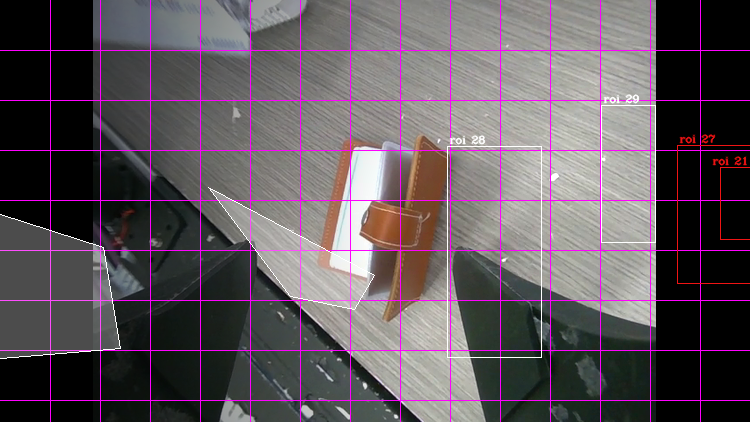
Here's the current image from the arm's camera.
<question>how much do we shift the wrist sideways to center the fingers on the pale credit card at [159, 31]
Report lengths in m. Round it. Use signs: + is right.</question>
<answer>-0.11</answer>
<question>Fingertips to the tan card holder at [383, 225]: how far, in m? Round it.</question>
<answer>0.06</answer>
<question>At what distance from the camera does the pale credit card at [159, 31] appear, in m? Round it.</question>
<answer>0.21</answer>
